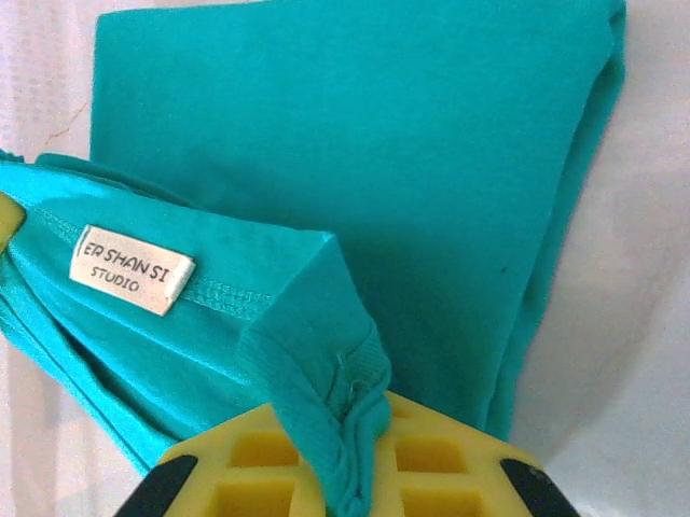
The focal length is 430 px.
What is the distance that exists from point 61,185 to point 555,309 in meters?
0.15

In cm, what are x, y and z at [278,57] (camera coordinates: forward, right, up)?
(14.2, -2.2, 6.8)

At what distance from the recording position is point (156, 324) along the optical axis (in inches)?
4.06

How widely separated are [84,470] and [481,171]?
0.34 meters

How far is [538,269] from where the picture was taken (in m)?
0.11

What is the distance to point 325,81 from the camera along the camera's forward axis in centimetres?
13.2

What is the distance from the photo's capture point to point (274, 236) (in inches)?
3.82

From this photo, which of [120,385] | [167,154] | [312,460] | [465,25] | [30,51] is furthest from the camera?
[30,51]

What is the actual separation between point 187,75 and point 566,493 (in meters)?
0.19

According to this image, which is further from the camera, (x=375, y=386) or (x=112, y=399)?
(x=112, y=399)

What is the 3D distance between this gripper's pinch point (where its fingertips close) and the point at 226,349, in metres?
0.03

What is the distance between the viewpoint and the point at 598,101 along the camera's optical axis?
96 mm

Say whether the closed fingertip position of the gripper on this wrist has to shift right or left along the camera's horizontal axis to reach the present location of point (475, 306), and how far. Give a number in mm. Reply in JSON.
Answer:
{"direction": "right", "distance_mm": 35}

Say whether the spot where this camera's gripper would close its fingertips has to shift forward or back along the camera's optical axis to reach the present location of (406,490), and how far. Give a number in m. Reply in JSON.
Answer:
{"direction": "back", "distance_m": 0.036}

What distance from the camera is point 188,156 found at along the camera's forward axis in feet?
0.56

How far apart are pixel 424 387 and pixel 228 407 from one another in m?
0.06

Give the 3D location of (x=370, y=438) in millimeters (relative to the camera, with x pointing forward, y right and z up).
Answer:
(69, 4, -29)

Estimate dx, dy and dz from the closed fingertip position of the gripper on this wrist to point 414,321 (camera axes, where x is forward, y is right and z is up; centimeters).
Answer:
(2.7, 1.9, 1.6)

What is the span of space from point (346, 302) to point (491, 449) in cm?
3.6

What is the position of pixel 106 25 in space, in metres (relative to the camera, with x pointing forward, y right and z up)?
(0.197, -0.111, 0.110)

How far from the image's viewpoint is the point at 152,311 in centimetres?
10.1

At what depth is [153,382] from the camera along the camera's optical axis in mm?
114

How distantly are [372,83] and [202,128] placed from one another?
77mm

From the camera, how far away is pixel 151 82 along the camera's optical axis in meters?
0.18

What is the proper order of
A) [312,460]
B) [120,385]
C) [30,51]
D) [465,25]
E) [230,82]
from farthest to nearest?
[30,51]
[230,82]
[120,385]
[465,25]
[312,460]

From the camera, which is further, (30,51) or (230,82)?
(30,51)
